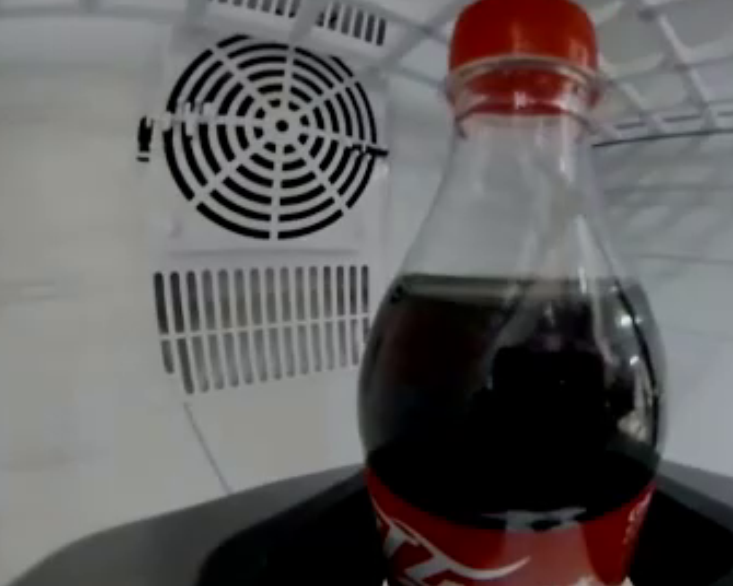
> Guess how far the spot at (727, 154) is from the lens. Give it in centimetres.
about 9.0 cm
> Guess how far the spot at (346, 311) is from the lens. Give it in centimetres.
about 15.4 cm
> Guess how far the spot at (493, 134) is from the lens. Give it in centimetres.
about 7.5 cm
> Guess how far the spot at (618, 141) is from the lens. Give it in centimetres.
about 14.5 cm
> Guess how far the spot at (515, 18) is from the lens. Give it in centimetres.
about 6.4 cm
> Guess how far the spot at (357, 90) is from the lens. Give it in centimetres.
about 13.1 cm
